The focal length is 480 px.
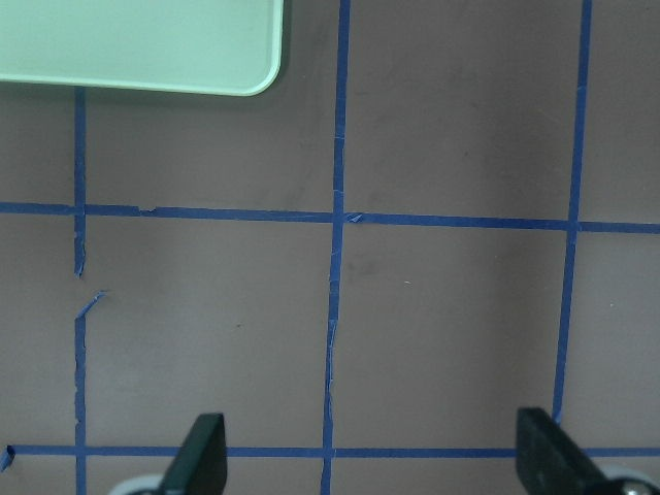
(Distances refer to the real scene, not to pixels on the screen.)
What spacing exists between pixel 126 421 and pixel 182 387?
64 millimetres

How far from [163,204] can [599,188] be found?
430 mm

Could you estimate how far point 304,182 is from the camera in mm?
461

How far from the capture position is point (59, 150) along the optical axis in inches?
17.46

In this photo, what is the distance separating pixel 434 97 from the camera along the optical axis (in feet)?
1.51

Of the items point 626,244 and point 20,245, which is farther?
point 626,244

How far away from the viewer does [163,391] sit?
46.9cm

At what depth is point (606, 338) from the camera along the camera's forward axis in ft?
1.62

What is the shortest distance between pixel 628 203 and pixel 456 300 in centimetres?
20.1

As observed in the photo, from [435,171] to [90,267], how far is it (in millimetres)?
344

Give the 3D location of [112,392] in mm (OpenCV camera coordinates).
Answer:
(-213, 139, 465)

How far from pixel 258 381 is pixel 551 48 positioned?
433 mm

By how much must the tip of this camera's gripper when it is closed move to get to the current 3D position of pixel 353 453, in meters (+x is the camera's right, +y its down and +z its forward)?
(0.010, 0.150, 0.326)

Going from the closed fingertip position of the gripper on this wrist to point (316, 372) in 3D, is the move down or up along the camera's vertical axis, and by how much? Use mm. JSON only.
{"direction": "down", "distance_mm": 65}

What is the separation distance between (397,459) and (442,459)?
0.156ft

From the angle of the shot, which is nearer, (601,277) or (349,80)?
(349,80)

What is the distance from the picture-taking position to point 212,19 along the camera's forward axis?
441mm

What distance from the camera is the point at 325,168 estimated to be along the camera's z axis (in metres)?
0.46

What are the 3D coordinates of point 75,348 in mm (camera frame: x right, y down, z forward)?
(-246, 95, 460)

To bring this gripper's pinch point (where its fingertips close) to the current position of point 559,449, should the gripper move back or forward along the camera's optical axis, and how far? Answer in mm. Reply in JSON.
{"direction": "back", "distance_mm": 42}

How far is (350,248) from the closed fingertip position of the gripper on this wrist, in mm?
314

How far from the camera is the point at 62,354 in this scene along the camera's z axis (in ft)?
1.51

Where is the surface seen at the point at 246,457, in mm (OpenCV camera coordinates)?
(-85, 209, 480)

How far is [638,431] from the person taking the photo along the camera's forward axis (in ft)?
1.66

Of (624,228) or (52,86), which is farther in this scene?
(624,228)
